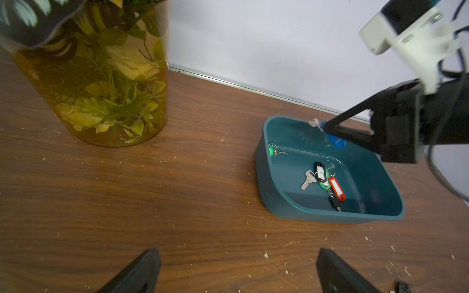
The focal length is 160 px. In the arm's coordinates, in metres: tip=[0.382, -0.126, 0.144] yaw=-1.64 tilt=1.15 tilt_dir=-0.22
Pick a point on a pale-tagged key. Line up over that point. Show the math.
Pale-tagged key: at (310, 175)
Where the gripper would land: (200, 272)
Gap right in the image: about 0.198 m
Gap up in the image: about 0.155 m
Image right, in the arm's axes = (cos(yaw), sin(yaw)) = (cos(-1.64), sin(-1.64)) = (-0.069, -0.998)
Image up, in the arm's axes = (-sin(yaw), cos(yaw)) = (0.998, -0.069)
Move = gap right * image right + gap up * image up = 0.198 * (-0.069, -0.998) + 0.155 * (0.998, -0.069) = (0.141, -0.208) m
Target = tip + move = (0.382, -0.126) + (0.141, -0.208) = (0.523, -0.334) m
Distance to move = sqrt(0.141^2 + (-0.208)^2) = 0.251 m
Lined up before the move (within 0.02 m)? 0.251 >= 0.02, so no
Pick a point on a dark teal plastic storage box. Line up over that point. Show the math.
Dark teal plastic storage box: at (373, 202)
Where the gripper would land: (200, 272)
Gap right in the image: about 0.313 m
Gap up in the image: about 0.111 m
Image right, in the arm's axes = (cos(yaw), sin(yaw)) = (cos(-1.64), sin(-1.64)) = (-0.069, -0.998)
Image up, in the arm's axes = (-sin(yaw), cos(yaw)) = (0.998, -0.069)
Move = gap right * image right + gap up * image up = 0.313 * (-0.069, -0.998) + 0.111 * (0.998, -0.069) = (0.089, -0.320) m
Target = tip + move = (0.382, -0.126) + (0.089, -0.320) = (0.471, -0.446) m
Distance to move = sqrt(0.089^2 + (-0.320)^2) = 0.332 m
Lined up before the move (within 0.02 m)? 0.332 >= 0.02, so no
